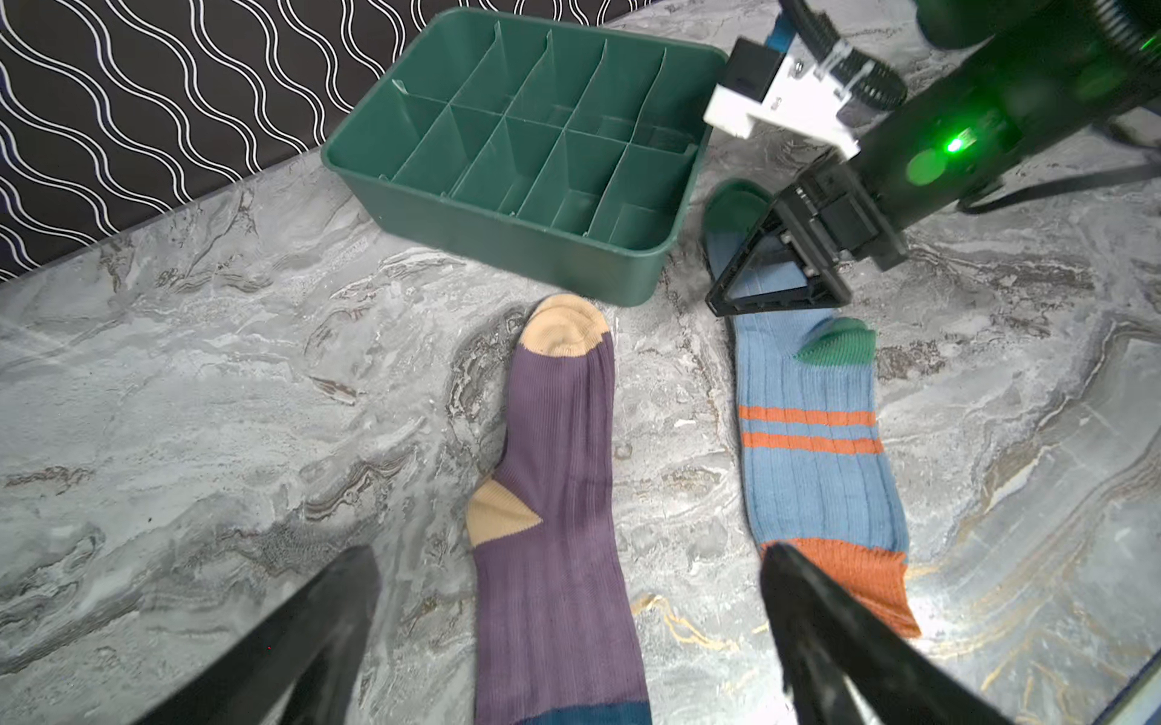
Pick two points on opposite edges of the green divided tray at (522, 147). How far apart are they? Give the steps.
True span ~ 30.3 cm
Opposite edges: (375, 85), (693, 185)
Span in the image = sqrt((693 - 375)**2 + (185 - 85)**2) = 333 px
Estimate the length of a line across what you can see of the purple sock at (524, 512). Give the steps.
True span ~ 9.6 cm
Opposite edges: (467, 515), (611, 509)
Span in the image = sqrt((611 - 467)**2 + (515 - 509)**2) = 144 px
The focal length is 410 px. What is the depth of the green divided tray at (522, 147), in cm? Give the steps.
Depth = focal length * true span / span in the image = 410 * 30.3 / 333 = 37.3 cm
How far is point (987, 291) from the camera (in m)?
0.337
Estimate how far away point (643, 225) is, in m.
0.386
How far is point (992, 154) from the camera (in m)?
0.196
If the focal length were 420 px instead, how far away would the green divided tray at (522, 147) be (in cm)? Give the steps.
Depth = focal length * true span / span in the image = 420 * 30.3 / 333 = 38.2 cm
